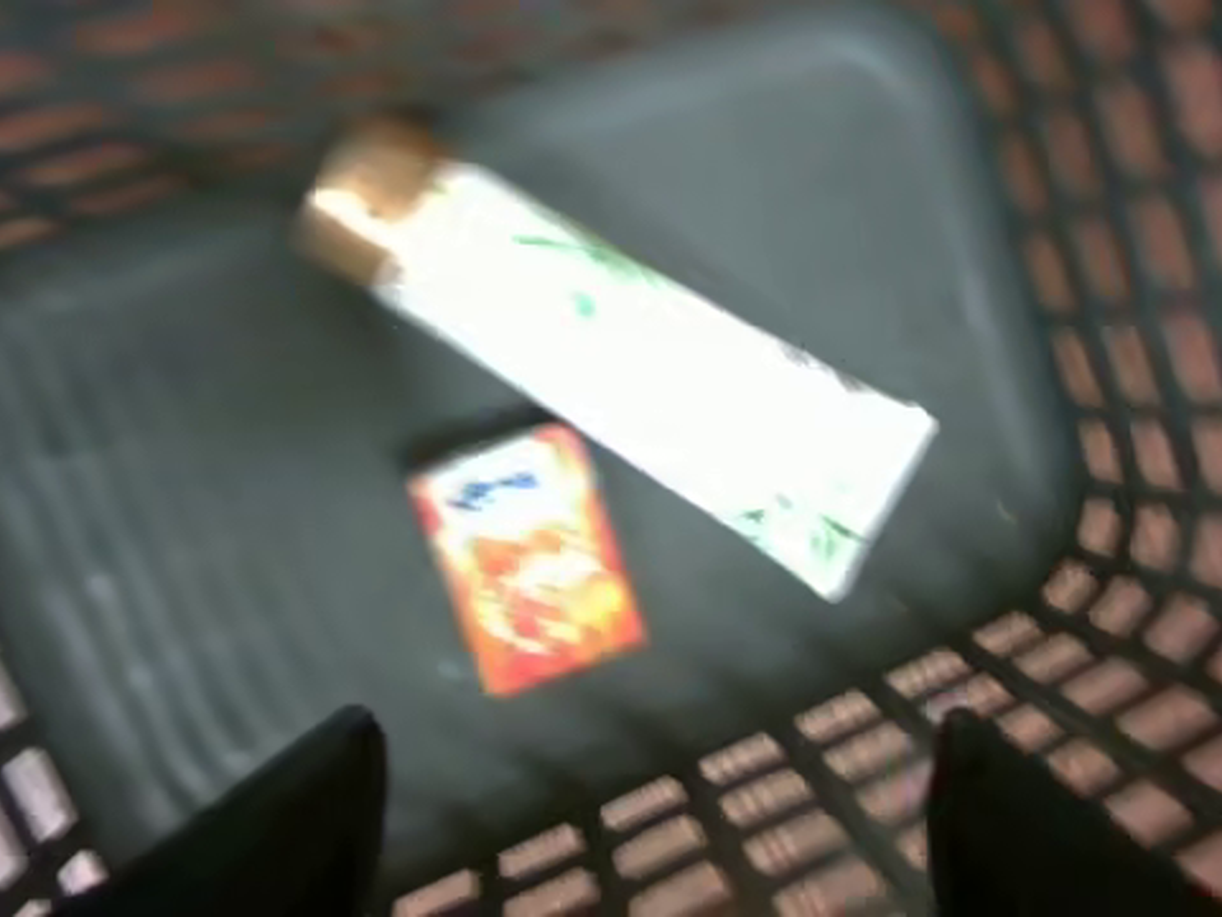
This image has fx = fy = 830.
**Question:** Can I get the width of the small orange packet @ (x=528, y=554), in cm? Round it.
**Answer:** 5 centimetres

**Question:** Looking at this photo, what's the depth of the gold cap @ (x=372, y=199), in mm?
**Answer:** 224 millimetres

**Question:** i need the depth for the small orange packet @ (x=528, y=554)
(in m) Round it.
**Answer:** 0.26 metres

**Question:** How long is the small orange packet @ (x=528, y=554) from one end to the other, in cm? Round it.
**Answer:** 8 centimetres

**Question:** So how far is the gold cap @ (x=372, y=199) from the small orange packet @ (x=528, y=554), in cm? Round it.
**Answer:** 11 centimetres

